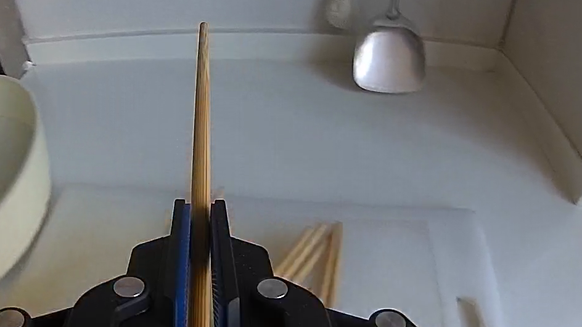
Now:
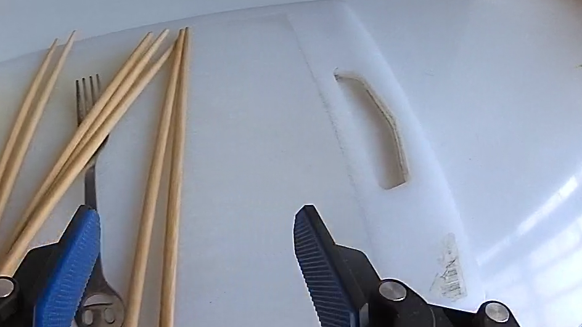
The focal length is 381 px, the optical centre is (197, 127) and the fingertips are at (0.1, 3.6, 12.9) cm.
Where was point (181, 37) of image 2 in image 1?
[334, 235]
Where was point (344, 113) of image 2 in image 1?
out of view
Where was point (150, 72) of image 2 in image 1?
[303, 271]
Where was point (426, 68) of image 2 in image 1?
[527, 290]
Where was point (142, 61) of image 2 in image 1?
[298, 259]
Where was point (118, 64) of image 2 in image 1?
[275, 256]
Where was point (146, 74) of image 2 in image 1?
[300, 272]
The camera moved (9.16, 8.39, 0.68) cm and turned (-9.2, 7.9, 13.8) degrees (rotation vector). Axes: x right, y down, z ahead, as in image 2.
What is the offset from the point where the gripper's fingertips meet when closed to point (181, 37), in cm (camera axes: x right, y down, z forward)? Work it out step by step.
In image 1: (334, 235)
Lens distortion: too large to triangulate
Estimated depth ≈ 29.1 cm
Right of the camera = (x − centre x) × depth / focal length = (181 − 197) × 29.1 / 381 = -1.2 cm
Down from the camera = (y − centre y) × depth / focal length = (37 − 127) × 29.1 / 381 = -6.9 cm
Offset = (right, down, depth) − fingertips = (-1.2, -6.9, 29.1) − (0.1, 3.6, 12.9) = (-1.3, -10.5, 16.2) cm
Between the fingers? no
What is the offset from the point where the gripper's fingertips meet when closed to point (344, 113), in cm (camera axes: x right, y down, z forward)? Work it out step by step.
In image 1: out of view, so can't triangulate
Estimated depth ≈ 23.4 cm
Right of the camera ≈ 9.6 cm
Down from the camera ≈ -0.9 cm
Offset = (right, down, depth) − fingertips = (9.6, -0.9, 23.4) − (0.1, 3.6, 12.9) = (9.5, -4.5, 10.5) cm
Between the fingers? no
